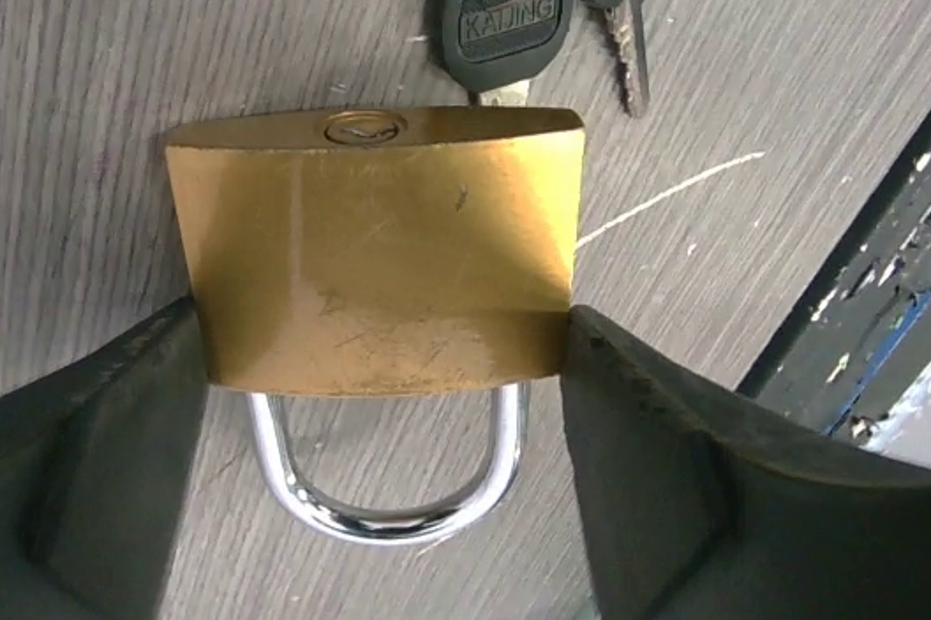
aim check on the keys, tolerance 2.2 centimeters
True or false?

False.

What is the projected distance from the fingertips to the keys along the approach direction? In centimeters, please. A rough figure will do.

3 centimeters.

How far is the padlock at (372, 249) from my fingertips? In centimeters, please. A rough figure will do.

3 centimeters.

